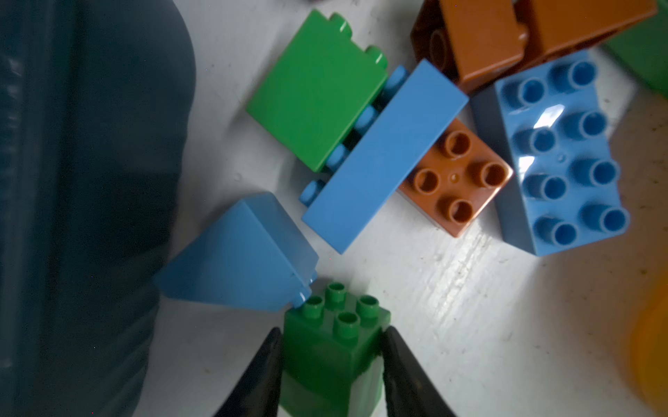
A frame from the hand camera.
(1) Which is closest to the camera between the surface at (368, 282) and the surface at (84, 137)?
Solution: The surface at (84, 137).
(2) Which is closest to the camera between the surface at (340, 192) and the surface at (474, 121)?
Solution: The surface at (340, 192).
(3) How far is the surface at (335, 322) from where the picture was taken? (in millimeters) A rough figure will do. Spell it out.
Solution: Eighty-two millimetres.
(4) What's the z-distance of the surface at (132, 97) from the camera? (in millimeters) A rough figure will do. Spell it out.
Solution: Seventy-five millimetres.
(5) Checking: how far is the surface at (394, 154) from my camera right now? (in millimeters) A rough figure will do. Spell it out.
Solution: Seventy-eight millimetres.
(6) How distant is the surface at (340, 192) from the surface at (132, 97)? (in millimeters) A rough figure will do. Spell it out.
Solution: Seventy-three millimetres.
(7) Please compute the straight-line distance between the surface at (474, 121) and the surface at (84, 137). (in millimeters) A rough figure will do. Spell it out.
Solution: One hundred thirty-five millimetres.
